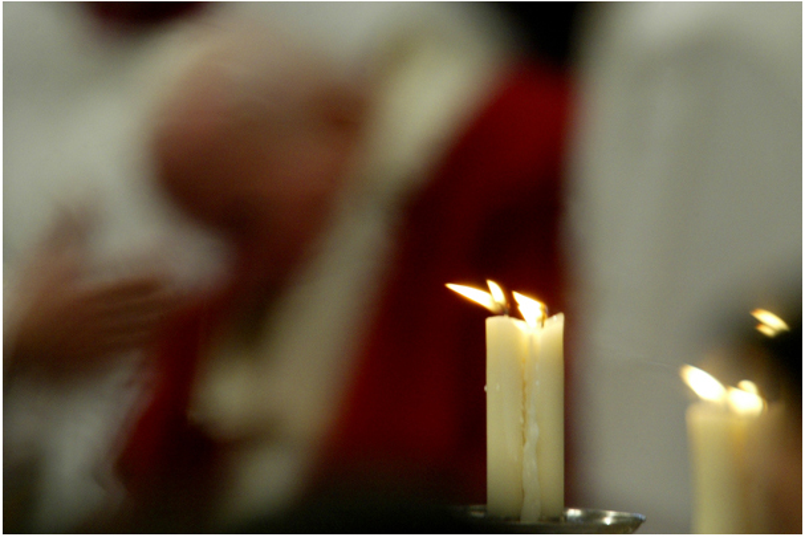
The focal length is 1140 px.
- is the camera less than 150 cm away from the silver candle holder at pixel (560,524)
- Yes.
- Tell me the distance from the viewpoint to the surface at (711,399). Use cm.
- About 85.2 cm.
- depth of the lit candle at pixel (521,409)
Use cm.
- About 81.2 cm.
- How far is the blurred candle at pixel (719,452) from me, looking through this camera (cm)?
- About 83.4 cm.
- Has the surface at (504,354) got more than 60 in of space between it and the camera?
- No.
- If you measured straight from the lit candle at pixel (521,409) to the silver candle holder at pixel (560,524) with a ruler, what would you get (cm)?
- About 8.6 cm.
